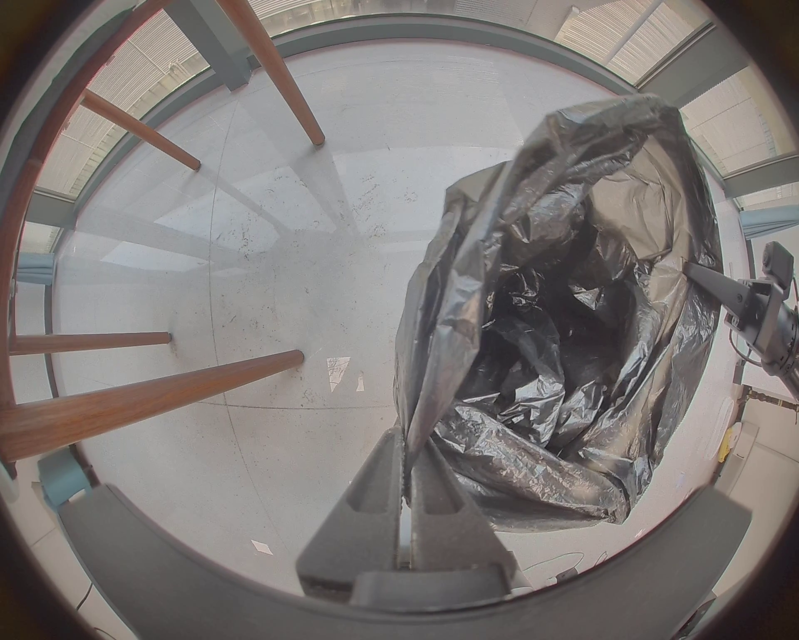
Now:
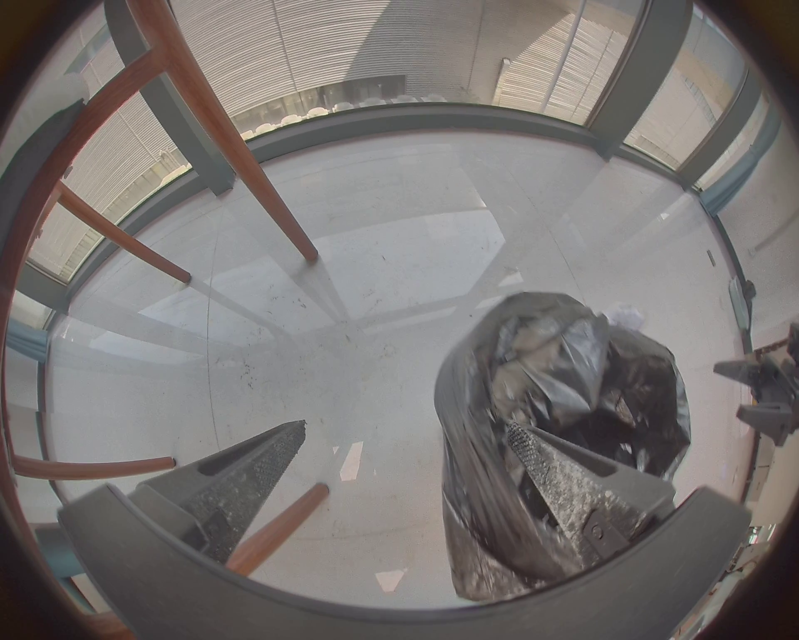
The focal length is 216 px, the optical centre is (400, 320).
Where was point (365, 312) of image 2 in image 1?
[363, 196]
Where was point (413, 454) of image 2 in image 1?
[385, 335]
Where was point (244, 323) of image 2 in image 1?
[248, 202]
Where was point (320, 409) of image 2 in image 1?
[308, 281]
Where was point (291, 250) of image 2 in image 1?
[301, 137]
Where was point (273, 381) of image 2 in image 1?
[269, 254]
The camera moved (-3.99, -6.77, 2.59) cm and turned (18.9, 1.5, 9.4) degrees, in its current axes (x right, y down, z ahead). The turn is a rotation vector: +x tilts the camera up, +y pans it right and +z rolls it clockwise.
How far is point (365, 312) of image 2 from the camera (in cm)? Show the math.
In image 1: (363, 196)
Lens distortion: too large to triangulate
Depth by eye ≈ 37.3 cm
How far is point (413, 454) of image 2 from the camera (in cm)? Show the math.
In image 1: (385, 335)
Lens distortion: too large to triangulate
Depth by eye ≈ 31.3 cm
